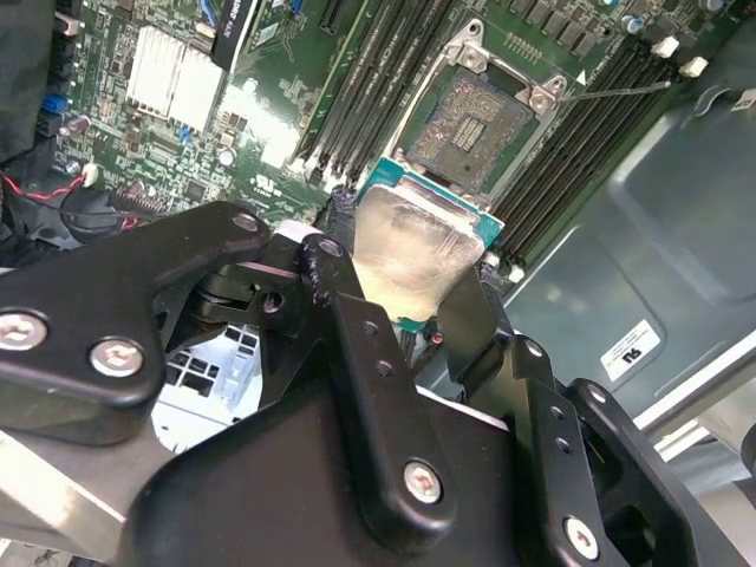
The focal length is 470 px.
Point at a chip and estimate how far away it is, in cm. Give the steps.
Position in the image: (476, 121)
Endpoints: (443, 178), (497, 90)
Apparent span = √((497 − 443)² + (178 − 90)²) = 103 px
Physical span ≈ 5.7 cm
Depth = focal length × physical span ÷ apparent span = 470 × 5.7 ÷ 103 = 26.0 cm
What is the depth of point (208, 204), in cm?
10.2
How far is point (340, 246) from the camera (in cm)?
11.7
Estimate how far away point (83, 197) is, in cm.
29.8
